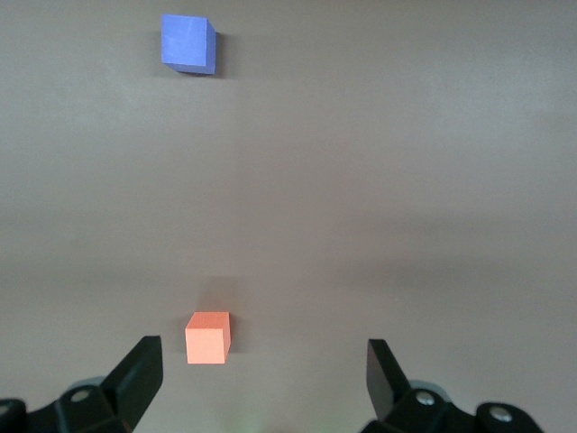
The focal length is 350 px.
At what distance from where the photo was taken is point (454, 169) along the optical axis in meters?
0.561

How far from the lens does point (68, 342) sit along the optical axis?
2.029ft

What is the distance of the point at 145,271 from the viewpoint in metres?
0.591

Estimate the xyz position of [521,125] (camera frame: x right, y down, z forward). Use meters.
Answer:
(0.365, -0.146, 0.547)

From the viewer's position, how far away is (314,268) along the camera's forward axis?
23.40 inches

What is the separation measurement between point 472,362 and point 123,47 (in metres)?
0.793

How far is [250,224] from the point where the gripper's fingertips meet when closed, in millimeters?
418

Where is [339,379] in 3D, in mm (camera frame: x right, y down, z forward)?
(90, 299, 643)

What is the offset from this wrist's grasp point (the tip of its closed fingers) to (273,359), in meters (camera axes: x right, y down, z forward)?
(-0.020, 0.197, 0.468)

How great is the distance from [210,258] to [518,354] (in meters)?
0.586

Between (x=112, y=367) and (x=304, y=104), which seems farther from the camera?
(x=112, y=367)

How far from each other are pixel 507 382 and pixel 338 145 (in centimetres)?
54.7

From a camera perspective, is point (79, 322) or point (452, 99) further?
point (79, 322)

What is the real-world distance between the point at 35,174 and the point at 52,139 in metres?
0.065

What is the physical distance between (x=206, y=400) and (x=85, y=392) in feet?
2.038

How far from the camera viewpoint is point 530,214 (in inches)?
22.79

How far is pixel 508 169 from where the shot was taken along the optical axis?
0.562 meters

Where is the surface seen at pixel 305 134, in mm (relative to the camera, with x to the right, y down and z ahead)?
(22, -130, 546)

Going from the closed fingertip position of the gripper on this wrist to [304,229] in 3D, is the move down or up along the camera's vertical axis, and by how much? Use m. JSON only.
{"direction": "up", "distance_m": 0.040}

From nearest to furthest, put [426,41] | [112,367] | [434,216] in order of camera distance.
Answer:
[426,41] < [434,216] < [112,367]

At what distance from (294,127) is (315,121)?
1.32 inches

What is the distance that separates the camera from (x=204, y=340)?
0.558 m

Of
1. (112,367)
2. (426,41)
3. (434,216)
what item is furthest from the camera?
(112,367)

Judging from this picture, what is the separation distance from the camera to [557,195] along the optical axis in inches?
22.55

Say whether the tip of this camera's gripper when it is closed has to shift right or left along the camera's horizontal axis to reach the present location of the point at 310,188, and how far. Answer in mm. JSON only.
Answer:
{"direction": "right", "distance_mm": 43}

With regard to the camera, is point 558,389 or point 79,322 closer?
point 79,322

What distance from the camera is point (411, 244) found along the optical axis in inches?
23.13
